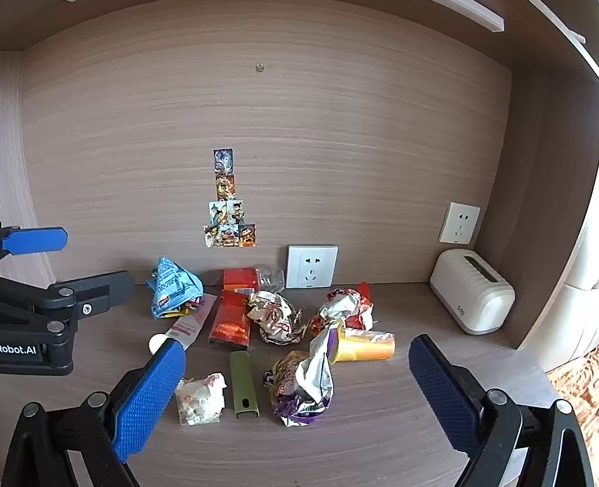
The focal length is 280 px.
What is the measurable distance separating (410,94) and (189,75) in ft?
1.080

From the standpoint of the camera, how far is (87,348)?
0.302 m

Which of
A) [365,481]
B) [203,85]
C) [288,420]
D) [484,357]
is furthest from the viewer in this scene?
[484,357]

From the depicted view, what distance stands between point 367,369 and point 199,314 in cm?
25.9

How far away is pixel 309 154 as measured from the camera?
39.8 centimetres

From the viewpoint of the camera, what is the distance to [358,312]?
0.375 m

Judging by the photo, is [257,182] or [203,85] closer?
[203,85]

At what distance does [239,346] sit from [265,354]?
0.040 m

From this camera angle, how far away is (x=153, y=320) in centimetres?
38.2

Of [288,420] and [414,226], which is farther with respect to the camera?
[414,226]

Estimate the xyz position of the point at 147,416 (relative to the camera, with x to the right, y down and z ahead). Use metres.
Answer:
(-0.051, 0.057, 0.069)

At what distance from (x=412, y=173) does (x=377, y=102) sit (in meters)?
0.134

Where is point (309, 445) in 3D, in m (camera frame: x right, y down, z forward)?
(0.012, 0.216, 0.240)

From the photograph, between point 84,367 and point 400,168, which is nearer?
point 84,367

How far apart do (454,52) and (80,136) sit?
62.8 cm

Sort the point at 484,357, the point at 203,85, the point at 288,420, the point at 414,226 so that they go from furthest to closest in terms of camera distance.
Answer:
the point at 414,226 > the point at 484,357 > the point at 203,85 > the point at 288,420

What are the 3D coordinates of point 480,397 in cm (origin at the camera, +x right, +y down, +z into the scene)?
(5.8, 4.7, 6.4)

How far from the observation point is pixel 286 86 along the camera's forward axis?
1.135ft

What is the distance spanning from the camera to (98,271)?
430 millimetres

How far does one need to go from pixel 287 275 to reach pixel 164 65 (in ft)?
1.311

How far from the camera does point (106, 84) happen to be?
11.42 inches

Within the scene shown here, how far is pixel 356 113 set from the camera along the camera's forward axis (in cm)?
37.5

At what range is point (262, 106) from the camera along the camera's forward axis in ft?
1.164
